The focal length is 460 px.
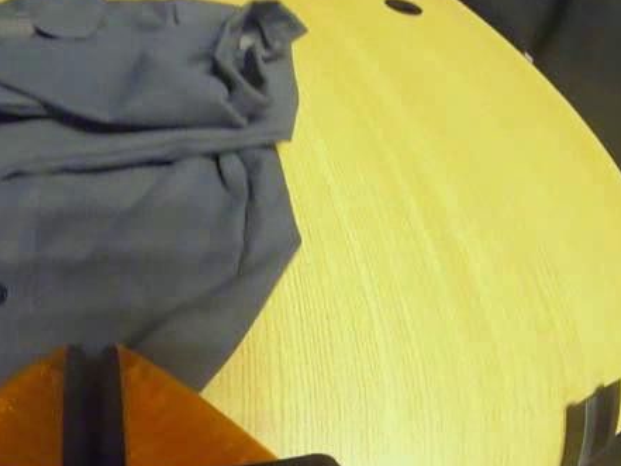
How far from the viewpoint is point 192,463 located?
88 mm

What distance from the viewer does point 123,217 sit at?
26.7cm

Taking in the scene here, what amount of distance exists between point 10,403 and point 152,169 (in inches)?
9.11

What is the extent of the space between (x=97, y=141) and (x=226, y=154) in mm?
93

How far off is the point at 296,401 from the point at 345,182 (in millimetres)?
184

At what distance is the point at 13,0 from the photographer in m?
0.41

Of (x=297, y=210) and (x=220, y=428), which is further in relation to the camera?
(x=297, y=210)

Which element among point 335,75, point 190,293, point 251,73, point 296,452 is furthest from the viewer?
point 335,75

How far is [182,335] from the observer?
0.23 metres

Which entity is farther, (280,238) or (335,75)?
(335,75)

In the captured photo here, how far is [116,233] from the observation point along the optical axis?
0.26 meters

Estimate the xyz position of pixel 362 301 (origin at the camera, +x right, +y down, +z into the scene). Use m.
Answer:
(0.036, 0.049, 0.287)

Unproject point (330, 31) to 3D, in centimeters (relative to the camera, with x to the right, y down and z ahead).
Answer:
(4.3, -26.0, 49.9)

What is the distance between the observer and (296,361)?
25.2 centimetres

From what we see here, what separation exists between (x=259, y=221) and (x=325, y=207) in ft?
0.19

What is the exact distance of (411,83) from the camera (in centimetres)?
46.3

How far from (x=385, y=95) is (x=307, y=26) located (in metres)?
0.16

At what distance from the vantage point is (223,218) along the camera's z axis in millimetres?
288

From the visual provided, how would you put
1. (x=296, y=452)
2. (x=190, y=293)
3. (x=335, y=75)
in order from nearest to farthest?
(x=296, y=452) < (x=190, y=293) < (x=335, y=75)

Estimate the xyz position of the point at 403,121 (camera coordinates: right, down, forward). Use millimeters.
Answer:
(94, -109, 414)

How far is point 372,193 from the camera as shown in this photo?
1.134 ft

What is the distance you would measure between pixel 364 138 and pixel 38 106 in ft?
0.89

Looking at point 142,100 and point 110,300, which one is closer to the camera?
point 110,300
